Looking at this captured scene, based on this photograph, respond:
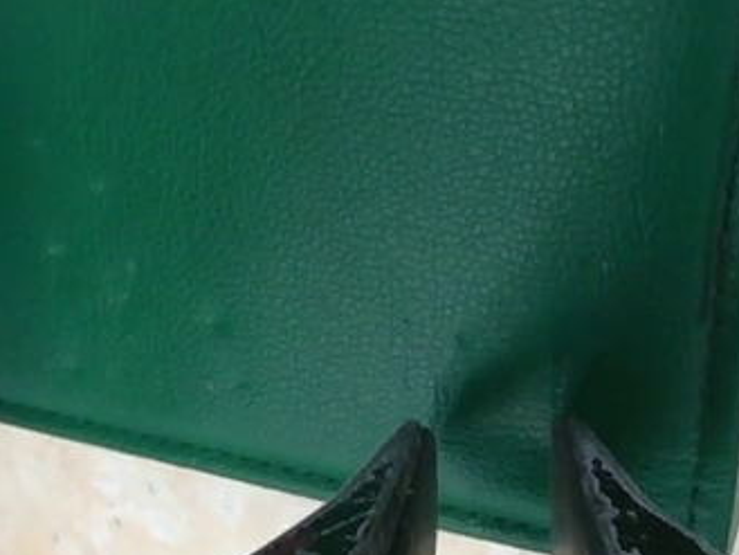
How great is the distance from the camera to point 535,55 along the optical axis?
128 millimetres

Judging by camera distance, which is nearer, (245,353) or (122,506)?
(245,353)

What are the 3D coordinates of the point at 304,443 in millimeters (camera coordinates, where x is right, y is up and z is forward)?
(-10, -27, 163)

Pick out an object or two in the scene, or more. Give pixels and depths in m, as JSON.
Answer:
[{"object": "lid", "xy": [219, 97], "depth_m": 0.153}]

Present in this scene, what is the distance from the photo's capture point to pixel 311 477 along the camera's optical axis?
0.165 metres

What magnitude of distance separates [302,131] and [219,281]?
0.099 ft

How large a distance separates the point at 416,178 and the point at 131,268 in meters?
0.056

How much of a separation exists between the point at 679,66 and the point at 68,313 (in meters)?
0.114

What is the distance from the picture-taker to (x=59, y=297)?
0.180m

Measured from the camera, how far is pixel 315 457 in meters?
0.163

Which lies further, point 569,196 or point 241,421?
point 241,421

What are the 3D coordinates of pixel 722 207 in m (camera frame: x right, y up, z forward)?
(0.046, 0.009, 0.122)

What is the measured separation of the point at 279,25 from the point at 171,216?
0.123ft

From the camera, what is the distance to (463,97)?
0.441 ft

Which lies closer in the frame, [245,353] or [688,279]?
[688,279]

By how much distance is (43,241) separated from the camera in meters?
0.178

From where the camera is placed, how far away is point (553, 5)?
0.125m

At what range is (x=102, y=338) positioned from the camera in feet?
0.581
